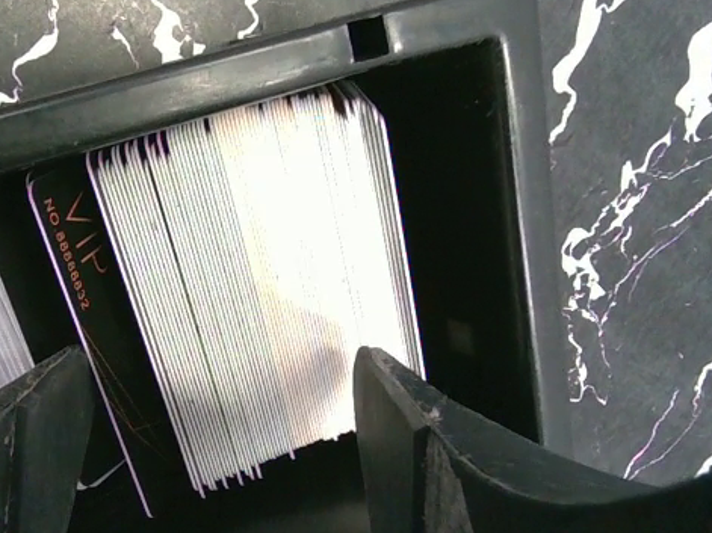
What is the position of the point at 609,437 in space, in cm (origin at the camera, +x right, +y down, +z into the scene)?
(10.3, 7.0, 28.5)

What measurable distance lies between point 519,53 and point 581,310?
0.499 feet

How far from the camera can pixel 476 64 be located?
0.131 metres

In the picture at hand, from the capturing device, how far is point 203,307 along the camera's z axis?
142 millimetres

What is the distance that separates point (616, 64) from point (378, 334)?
139 mm

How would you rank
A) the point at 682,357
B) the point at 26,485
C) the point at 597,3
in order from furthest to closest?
the point at 682,357 > the point at 597,3 > the point at 26,485

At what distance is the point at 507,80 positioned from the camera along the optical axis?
0.129 meters

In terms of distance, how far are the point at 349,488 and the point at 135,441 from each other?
0.055 metres

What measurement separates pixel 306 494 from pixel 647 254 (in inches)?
6.63

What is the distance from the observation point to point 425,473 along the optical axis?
0.318ft

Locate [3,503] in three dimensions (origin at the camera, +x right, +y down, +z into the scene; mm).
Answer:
(-52, 35, 89)

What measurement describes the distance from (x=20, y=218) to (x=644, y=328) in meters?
0.236

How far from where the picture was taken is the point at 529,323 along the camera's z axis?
148 mm

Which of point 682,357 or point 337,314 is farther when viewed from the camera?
point 682,357

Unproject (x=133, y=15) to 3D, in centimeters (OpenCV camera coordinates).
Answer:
(-5.9, -6.7, 17.0)

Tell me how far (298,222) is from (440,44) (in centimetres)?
4.6

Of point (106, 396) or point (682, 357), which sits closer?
point (106, 396)

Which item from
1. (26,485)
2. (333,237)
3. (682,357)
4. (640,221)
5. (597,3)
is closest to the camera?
(26,485)

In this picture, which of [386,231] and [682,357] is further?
[682,357]

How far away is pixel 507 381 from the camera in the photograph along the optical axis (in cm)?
15.6

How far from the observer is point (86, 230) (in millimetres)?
129

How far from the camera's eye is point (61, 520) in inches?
4.58

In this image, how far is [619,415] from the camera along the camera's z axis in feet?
0.929
